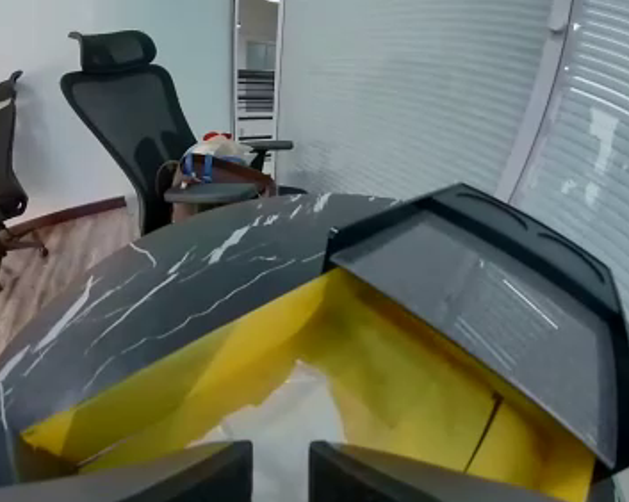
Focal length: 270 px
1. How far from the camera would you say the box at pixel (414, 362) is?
168 millimetres
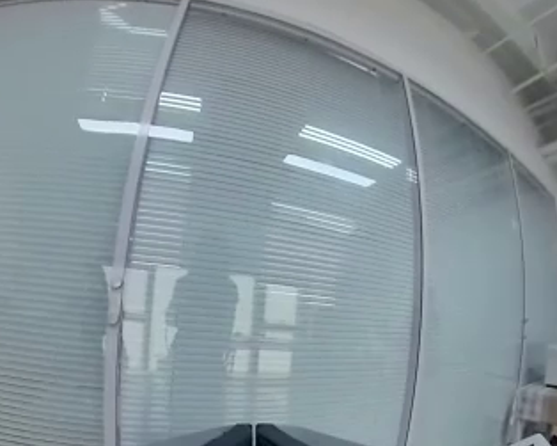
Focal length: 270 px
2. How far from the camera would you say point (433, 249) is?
1052 millimetres
